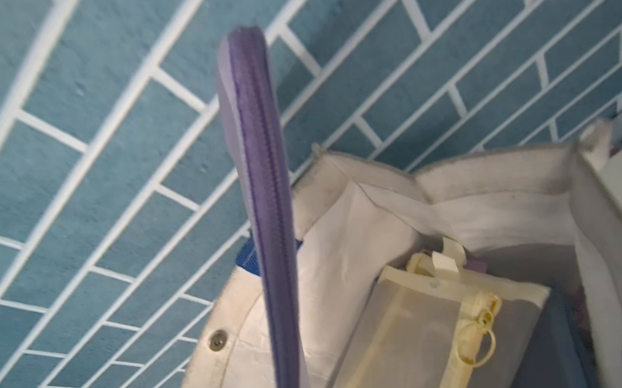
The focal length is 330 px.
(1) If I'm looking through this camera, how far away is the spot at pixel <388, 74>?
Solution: Approximately 23.5 centimeters
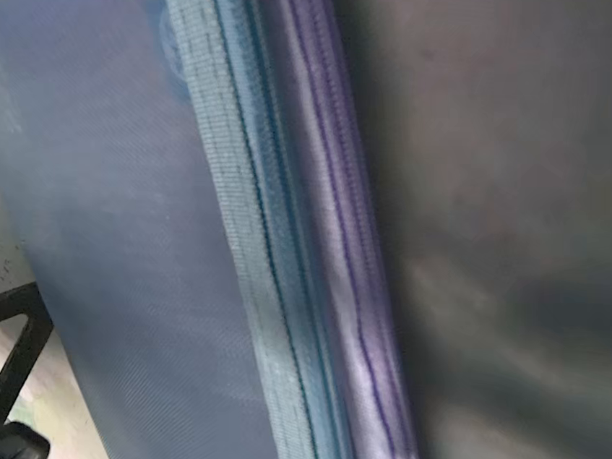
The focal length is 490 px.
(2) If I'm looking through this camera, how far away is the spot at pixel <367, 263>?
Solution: Approximately 10.1 centimeters
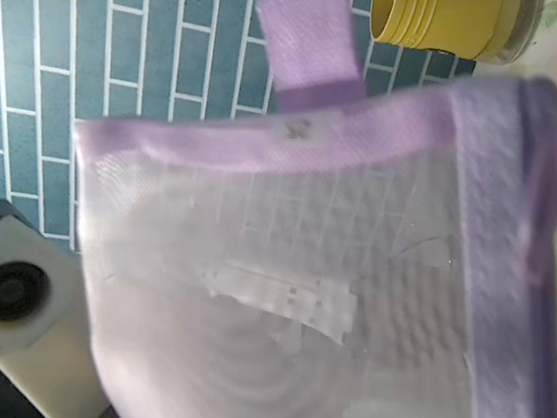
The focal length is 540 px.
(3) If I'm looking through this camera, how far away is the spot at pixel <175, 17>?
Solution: Approximately 67.9 centimeters
